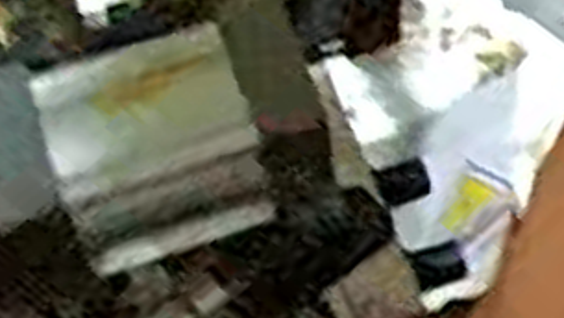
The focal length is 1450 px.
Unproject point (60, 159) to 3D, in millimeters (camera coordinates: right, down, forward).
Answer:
(-89, 0, 589)

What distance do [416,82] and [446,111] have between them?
0.03 m

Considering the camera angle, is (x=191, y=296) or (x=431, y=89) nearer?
(x=191, y=296)

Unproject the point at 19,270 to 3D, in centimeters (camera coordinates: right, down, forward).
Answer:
(-10.9, 4.7, 60.8)

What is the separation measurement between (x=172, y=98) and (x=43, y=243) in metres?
0.08

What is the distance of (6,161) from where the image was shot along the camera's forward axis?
58.3 cm

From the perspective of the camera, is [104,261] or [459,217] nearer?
[104,261]

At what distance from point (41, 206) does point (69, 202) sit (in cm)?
1.1

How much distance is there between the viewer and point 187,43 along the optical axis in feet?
2.02

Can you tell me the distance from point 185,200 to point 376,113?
452mm

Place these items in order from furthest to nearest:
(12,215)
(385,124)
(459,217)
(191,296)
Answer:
(459,217)
(385,124)
(191,296)
(12,215)

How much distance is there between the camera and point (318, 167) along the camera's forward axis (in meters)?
0.64

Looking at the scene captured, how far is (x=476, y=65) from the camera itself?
1073mm

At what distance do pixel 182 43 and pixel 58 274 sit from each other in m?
0.11

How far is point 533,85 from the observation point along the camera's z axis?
1264 millimetres

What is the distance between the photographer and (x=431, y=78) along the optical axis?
106.4 centimetres

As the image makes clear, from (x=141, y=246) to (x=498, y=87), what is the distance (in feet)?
1.80

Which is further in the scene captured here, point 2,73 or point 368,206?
point 368,206

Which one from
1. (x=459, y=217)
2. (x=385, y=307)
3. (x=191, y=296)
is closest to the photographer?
(x=191, y=296)

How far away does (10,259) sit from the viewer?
601 millimetres

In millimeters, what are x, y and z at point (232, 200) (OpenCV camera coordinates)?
(-21, 18, 615)

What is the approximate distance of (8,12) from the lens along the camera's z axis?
62.7 cm

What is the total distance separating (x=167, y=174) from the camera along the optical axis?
591 millimetres
